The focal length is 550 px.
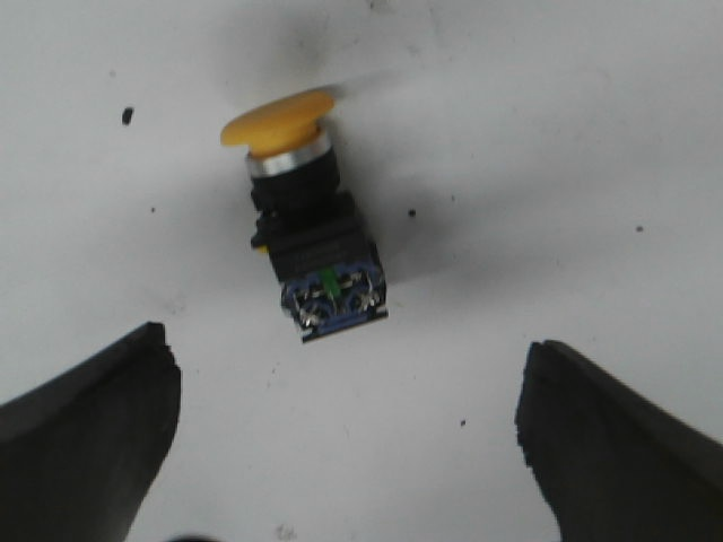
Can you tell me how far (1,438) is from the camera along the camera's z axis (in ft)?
0.216

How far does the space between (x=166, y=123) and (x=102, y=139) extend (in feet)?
0.075

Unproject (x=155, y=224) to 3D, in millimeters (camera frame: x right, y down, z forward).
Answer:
(-76, -8, 204)

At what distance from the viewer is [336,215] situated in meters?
0.184

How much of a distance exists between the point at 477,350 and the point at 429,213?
62 millimetres

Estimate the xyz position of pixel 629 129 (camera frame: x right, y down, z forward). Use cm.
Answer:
(9.9, -4.3, 20.6)

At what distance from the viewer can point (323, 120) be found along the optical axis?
19.8 cm

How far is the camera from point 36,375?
0.713 ft

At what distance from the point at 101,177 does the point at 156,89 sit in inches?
1.47

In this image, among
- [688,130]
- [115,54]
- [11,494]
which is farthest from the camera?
[688,130]

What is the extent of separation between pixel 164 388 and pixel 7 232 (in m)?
0.137

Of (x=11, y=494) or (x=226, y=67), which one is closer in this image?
(x=11, y=494)

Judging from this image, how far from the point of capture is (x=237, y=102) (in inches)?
7.65

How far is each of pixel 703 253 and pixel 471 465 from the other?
13.0 centimetres

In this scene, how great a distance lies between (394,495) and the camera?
0.810 ft

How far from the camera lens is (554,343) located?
0.103 m

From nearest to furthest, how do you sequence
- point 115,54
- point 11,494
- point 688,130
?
point 11,494 < point 115,54 < point 688,130

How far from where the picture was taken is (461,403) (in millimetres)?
235

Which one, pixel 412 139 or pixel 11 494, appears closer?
pixel 11 494

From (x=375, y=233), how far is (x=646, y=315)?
11.8 centimetres

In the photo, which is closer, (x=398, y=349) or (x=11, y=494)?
(x=11, y=494)

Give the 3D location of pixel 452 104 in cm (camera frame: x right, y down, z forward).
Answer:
(3.2, -5.1, 19.9)

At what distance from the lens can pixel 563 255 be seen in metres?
0.219
